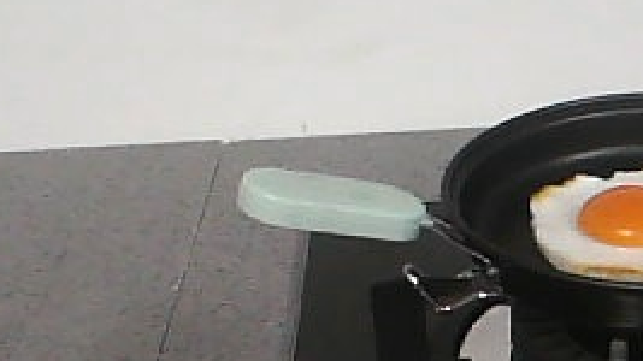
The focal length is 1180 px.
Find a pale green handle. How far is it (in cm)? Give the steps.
Pixel: (307, 200)
Edge pixels: (238, 193), (425, 216)
Size in pixels = √((425 - 238)² + (216 - 193)²) = 188 px
Actual size ≈ 6.4 cm
Distance = focal length · actual size / size in pixels = 1180 · 6.4 / 188 = 40.2 cm
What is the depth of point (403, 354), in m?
0.45
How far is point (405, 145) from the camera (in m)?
0.70
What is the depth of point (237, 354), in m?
0.52
